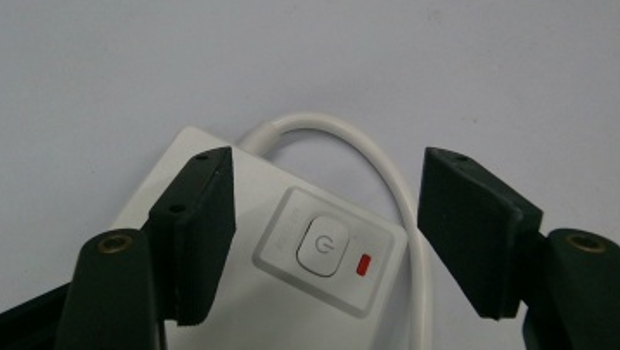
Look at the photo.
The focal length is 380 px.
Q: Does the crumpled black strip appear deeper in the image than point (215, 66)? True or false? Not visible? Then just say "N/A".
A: N/A
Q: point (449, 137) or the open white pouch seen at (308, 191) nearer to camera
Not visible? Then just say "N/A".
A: N/A
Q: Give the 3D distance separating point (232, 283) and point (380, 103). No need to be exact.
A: 10 cm.
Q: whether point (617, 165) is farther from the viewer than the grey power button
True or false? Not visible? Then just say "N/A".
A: True.
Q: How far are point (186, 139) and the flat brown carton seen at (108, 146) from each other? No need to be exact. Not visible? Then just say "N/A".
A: N/A
